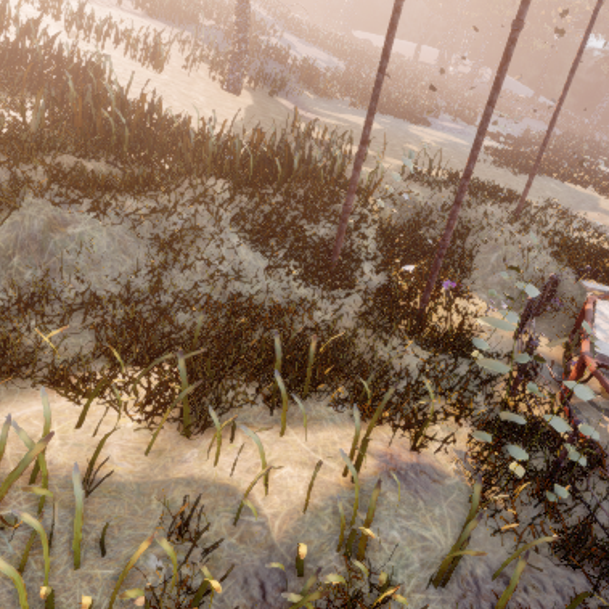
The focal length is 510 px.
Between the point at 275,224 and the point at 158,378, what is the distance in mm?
5058

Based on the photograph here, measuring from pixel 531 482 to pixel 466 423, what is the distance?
4.20ft

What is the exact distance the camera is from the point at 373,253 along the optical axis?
12372mm

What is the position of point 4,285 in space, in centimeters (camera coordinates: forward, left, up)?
(865, 452, 35)

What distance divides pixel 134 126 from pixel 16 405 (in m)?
8.09

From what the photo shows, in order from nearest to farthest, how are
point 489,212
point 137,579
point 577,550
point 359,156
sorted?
1. point 137,579
2. point 577,550
3. point 359,156
4. point 489,212

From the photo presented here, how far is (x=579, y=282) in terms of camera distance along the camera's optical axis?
41.5ft

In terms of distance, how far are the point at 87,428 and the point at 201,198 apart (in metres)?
5.37

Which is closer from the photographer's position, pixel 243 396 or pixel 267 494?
pixel 267 494

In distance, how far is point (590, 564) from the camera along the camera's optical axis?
19.9 feet

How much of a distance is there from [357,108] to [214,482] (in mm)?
27160

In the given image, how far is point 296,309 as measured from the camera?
9.76m

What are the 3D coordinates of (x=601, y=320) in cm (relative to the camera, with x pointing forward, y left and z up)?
(975, -605, -33)

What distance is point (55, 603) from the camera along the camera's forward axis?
477cm

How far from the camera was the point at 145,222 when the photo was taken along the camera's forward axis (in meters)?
9.87

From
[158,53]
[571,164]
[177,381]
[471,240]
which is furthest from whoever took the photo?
[571,164]

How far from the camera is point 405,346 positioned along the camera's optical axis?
9117 millimetres

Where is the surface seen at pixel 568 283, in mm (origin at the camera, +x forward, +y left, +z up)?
(12600, -6906, 547)

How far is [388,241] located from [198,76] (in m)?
13.6

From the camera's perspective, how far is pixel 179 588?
486cm

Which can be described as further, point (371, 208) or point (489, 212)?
point (489, 212)

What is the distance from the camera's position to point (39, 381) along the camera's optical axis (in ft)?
23.4

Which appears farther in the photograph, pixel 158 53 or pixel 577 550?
pixel 158 53
